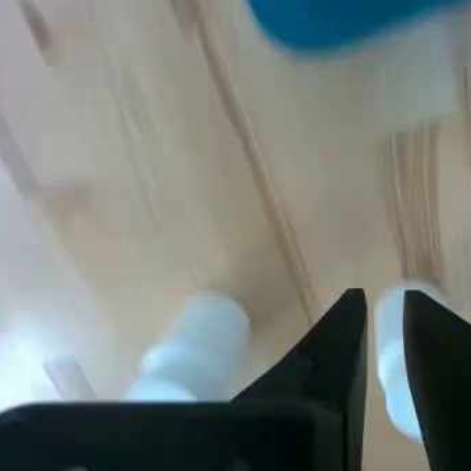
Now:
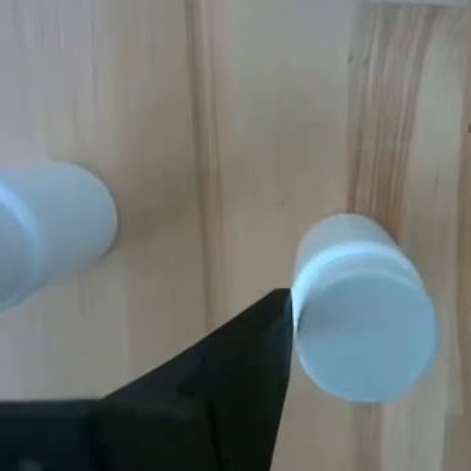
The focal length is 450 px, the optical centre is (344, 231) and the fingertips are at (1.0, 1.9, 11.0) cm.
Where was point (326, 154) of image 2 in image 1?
[378, 245]
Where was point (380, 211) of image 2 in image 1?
[427, 272]
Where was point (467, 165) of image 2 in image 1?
out of view
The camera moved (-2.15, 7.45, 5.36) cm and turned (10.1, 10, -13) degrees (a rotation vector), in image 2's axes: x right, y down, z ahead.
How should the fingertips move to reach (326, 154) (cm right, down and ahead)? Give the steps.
Same point in image 1: (378, 245)
Lens distortion: small
Without the rotation = (378, 245) rotated by (-10.1, -10, 13) degrees = (286, 324)
Shift in y = 324 - 154 = 170 px
Pixels from centre = 324 - 231 = 93 px
Depth = (focal length * move down - pixels from centre * move ahead) / shift = (450 * 7.45 - 93 * 5.36) / 170 = (3352.5 - 498.48) / 170 = 2854.02 / 170 = 16.8 cm
Right of the camera = (x - centre x) * depth / focal length = (326 - 344) * 16.8 / 450 = -0.7 cm
Down from the camera = (y - centre y) * depth / focal length = (154 - 231) * 16.8 / 450 = -2.9 cm
From the fingertips = (right, down, depth) - fingertips = (-0.7, -2.9, 16.8) - (1.0, 1.9, 11.0) = (-1.7, -4.8, 5.8) cm
Between the fingers? no
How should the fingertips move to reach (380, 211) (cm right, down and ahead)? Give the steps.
Same point in image 1: (427, 272)
Lens distortion: small
Without the rotation = (427, 272) rotated by (-10.1, -10, 13) degrees = (329, 362)
Shift in y = 362 - 211 = 151 px
Pixels from centre = 362 - 231 = 131 px
Depth = (focal length * move down - pixels from centre * move ahead) / shift = (450 * 7.45 - 131 * 5.36) / 151 = (3352.5 - 702.16) / 151 = 2650.34 / 151 = 17.6 cm
Right of the camera = (x - centre x) * depth / focal length = (380 - 344) * 17.6 / 450 = 1.4 cm
Down from the camera = (y - centre y) * depth / focal length = (211 - 231) * 17.6 / 450 = -0.8 cm
From the fingertips = (right, down, depth) - fingertips = (1.4, -0.8, 17.6) - (1.0, 1.9, 11.0) = (0.4, -2.7, 6.6) cm
Between the fingers? no
